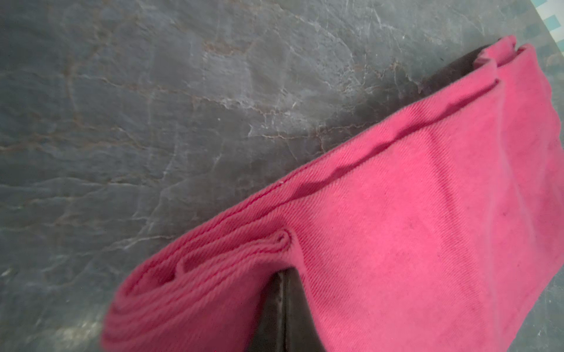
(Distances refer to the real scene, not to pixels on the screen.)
What is the Euclidean distance between the spot at pixel (147, 18) and the spot at pixel (406, 109)? 0.152 metres
Does the spot at pixel (401, 28) appear closer to the camera than the spot at pixel (147, 18) in this picture? (yes/no) No
The spot at pixel (273, 199) — depth? 0.101 metres
Could you estimate how far the spot at pixel (507, 48) is from the camera? 0.186 metres
Tell which is farther away: the spot at pixel (239, 108) or the spot at pixel (467, 329). The spot at pixel (467, 329)
How far from the camera would you say the spot at pixel (406, 109) is? 0.123 metres
